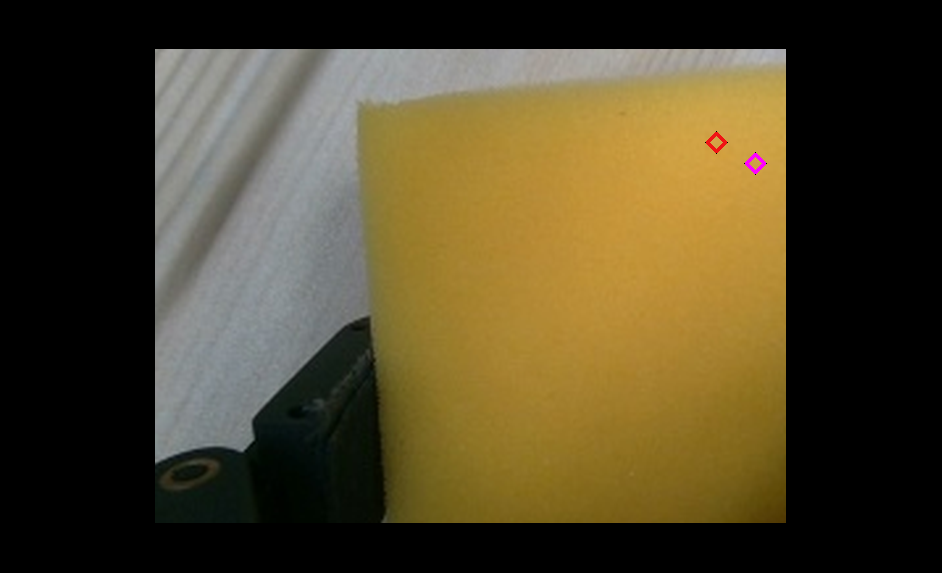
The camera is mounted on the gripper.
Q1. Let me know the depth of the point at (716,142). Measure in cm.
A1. 7.4

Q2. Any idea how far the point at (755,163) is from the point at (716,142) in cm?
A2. 0.6

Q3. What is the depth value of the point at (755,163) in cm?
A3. 7.3

